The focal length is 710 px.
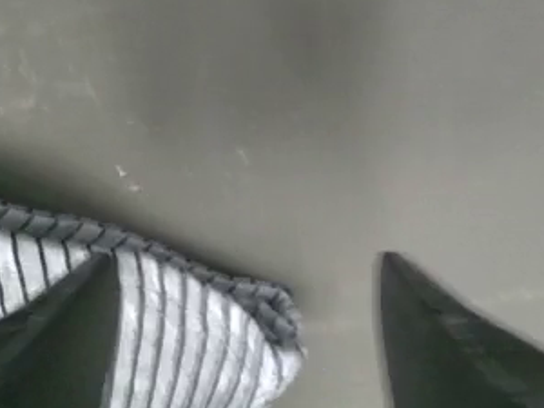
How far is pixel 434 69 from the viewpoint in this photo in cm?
16.5

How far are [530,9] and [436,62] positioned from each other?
2.3 centimetres

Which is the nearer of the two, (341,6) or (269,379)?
(341,6)

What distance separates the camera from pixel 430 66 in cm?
16.4

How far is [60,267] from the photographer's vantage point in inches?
7.47

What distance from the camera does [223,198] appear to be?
0.613ft

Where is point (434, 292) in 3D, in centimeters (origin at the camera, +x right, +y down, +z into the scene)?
(2.7, 1.5, 11.9)

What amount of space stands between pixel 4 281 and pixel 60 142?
0.140 ft

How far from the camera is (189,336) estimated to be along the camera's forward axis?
210 mm

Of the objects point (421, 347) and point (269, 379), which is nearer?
point (421, 347)

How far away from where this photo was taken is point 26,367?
3.44 inches

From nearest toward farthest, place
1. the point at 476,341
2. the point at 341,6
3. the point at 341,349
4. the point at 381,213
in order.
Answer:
the point at 476,341
the point at 341,6
the point at 381,213
the point at 341,349

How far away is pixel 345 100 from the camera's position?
0.170m

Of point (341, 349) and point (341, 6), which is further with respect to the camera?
point (341, 349)

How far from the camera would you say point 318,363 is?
0.217 m

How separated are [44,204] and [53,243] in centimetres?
1.1

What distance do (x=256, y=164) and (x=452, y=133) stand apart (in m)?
0.049

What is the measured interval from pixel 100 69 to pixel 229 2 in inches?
1.41

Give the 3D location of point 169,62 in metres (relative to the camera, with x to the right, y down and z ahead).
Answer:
(-0.024, -0.034, 0.167)

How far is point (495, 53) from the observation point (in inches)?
6.38

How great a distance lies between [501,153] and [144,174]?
0.090 meters

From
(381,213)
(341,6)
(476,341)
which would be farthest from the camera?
(381,213)

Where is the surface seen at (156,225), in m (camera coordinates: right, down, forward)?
(-0.031, 0.006, 0.193)
